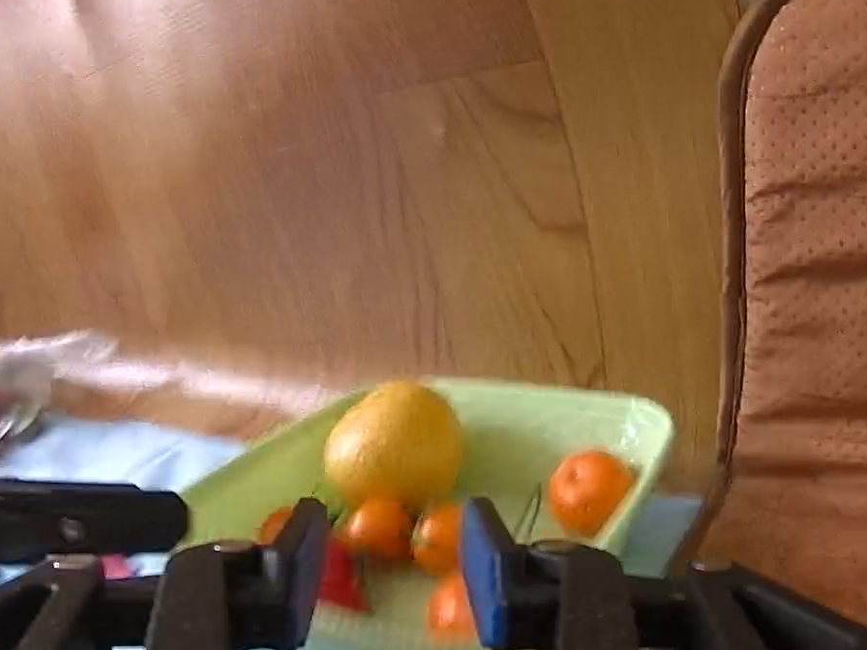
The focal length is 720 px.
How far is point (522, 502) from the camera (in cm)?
32.4
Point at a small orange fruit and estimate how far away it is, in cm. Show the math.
Position in the image: (592, 482)
Endpoints: (560, 523), (611, 453)
Apparent size = sqrt((611 - 560)^2 + (523 - 453)^2) = 87 px
Real size ≈ 3.6 cm
Depth = focal length * real size / apparent size = 720 * 3.6 / 87 = 29.8 cm
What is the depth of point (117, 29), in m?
0.422
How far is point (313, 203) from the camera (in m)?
0.403
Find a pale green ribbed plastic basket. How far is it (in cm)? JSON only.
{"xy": [523, 428], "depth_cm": 33.0}
